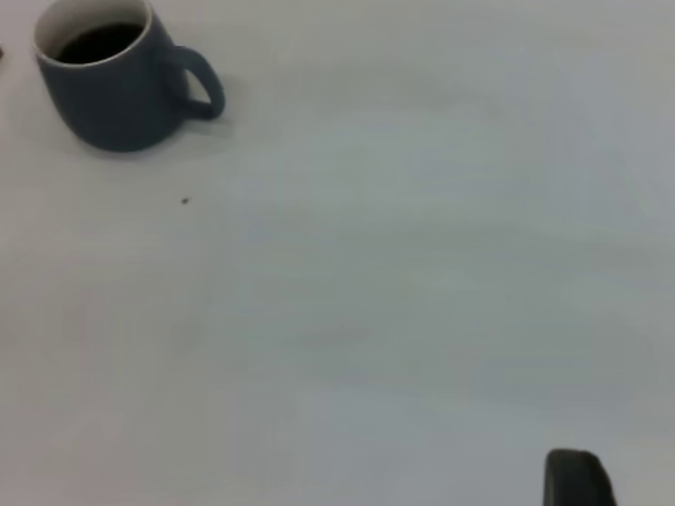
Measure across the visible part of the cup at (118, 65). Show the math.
True size ≈ 9.0 cm
Edges: (50, 96), (173, 42)
Size in pixels = √((173 - 50)² + (96 - 42)²) = 134 px
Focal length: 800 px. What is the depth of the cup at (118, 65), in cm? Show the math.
Depth = focal length × true size / size in pixels = 800 × 9.0 / 134 = 53.7 cm
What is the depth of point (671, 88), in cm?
61.1
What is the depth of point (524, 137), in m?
0.59
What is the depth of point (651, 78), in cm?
61.6
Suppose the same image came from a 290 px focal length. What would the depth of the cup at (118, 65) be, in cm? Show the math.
Depth = focal length × true size / size in pixels = 290 × 9.0 / 134 = 19.5 cm
